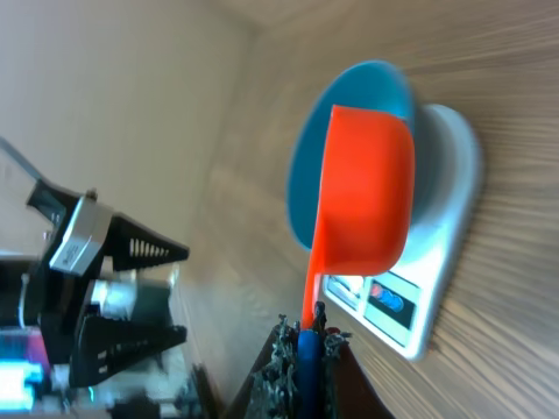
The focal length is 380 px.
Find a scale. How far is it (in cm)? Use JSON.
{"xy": [393, 300], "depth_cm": 34.0}
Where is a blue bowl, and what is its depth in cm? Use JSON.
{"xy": [369, 87], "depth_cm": 35.0}
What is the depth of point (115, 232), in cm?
35.5
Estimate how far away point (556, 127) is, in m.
0.28
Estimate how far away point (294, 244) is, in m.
0.56
